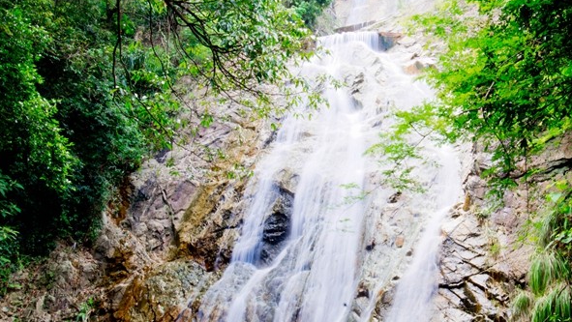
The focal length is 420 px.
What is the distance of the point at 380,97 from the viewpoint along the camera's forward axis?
1567 centimetres

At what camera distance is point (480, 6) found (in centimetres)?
499

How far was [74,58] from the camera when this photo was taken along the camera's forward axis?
40.9 ft

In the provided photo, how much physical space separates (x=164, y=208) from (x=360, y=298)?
7.64m

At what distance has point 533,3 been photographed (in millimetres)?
3455

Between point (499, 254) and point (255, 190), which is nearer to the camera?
point (499, 254)

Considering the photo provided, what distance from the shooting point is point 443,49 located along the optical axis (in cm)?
1492

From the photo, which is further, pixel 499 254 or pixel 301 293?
pixel 301 293

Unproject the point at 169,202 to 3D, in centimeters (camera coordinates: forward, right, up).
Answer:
(1399, -349, -132)

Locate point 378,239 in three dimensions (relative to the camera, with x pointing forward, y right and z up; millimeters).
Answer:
(9520, 2216, -1846)

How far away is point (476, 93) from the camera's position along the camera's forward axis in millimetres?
4226

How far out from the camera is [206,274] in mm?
11930

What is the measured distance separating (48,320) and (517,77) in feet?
38.6

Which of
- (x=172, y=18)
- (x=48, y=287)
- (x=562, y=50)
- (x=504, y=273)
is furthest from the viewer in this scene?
(x=48, y=287)

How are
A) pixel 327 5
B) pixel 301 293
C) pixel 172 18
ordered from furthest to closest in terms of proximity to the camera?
pixel 327 5 → pixel 301 293 → pixel 172 18

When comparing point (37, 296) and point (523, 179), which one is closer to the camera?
point (523, 179)

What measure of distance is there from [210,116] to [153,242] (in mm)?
7985

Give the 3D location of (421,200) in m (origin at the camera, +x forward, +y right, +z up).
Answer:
(9.73, 3.33, -0.97)

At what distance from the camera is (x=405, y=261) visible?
25.9 ft

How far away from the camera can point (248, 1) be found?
531 centimetres

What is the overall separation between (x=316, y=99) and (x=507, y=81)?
290 cm

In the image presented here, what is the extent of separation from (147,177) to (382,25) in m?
15.0

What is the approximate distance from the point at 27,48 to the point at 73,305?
21.9ft
